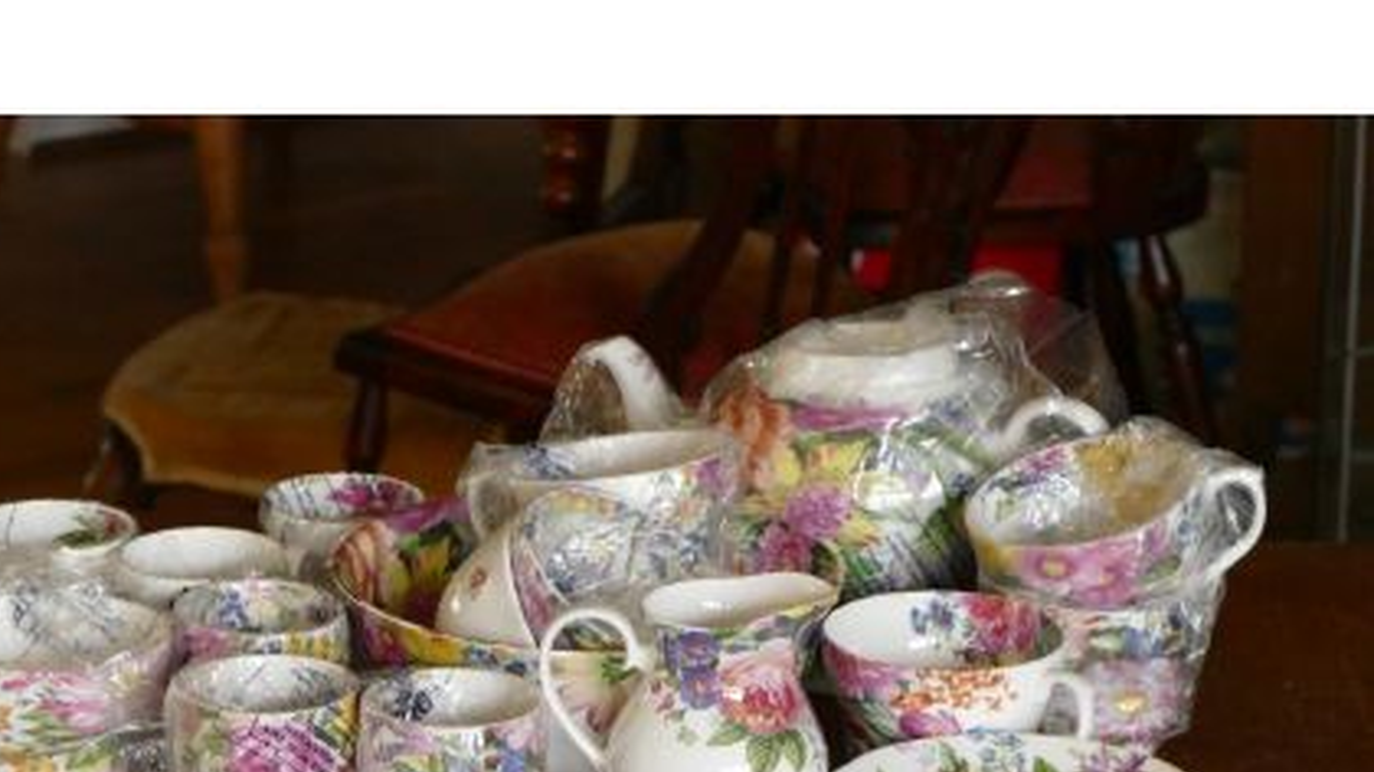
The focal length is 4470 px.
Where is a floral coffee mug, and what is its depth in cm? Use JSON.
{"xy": [947, 665], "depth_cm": 170.3}
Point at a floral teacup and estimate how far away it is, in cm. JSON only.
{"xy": [1117, 518], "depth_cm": 176.5}
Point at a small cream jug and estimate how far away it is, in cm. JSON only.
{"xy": [714, 737], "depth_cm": 158.7}
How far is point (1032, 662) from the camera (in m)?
1.664
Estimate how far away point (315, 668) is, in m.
1.656
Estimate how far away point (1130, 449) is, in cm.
177.5
